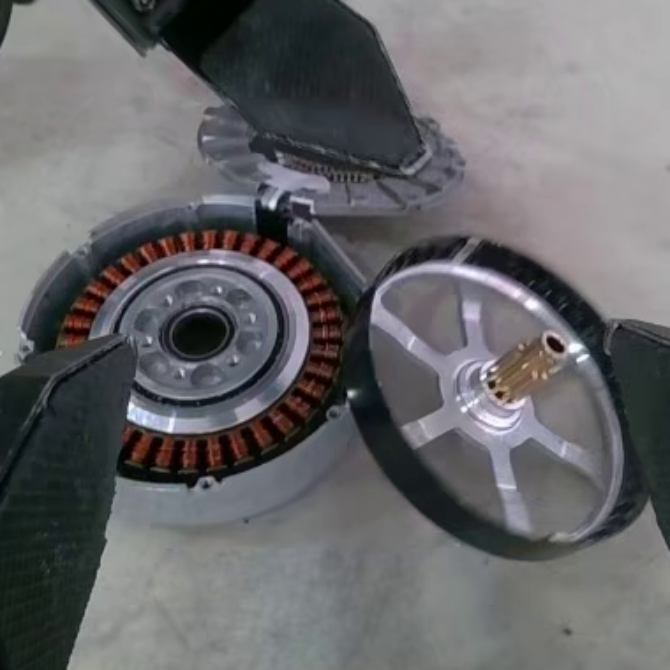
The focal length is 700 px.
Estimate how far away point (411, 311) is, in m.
0.188
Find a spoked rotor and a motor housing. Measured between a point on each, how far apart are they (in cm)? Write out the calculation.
Spoked rotor: pixel (496, 399), depth ≈ 18.0 cm
Motor housing: pixel (198, 344), depth ≈ 19.6 cm
Gap in the image plane ≈ 8.0 cm
Depth gap = 19.6 - 18.0 = 1.6 cm
Distance = √(gap in the image plane² + depth gap²) = √(8.0² + 1.6²) = 8.2 cm
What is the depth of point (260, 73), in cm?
14.9
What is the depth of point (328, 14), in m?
0.146
